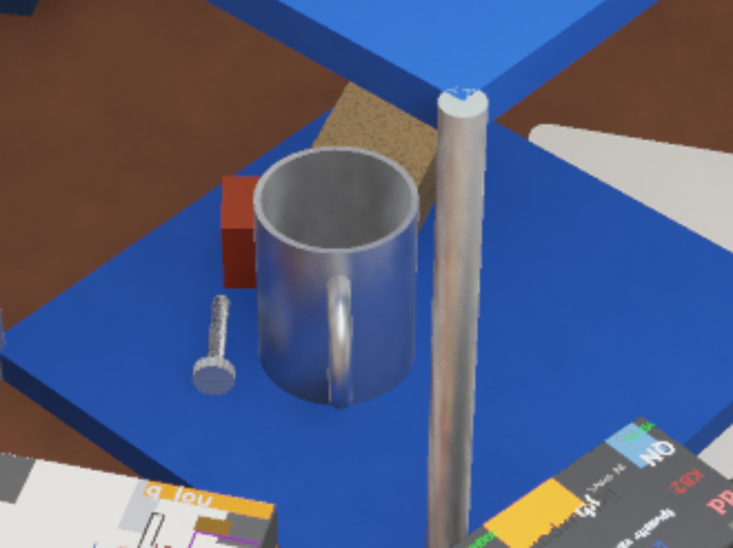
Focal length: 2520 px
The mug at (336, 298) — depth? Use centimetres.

106.1 cm.

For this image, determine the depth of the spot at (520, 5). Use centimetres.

Close to 86.4 cm.

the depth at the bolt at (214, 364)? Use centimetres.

Approximately 111.7 cm.

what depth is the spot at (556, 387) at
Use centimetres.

Depth: 113.5 cm.

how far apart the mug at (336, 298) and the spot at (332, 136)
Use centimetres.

It comes to 17.3 cm.

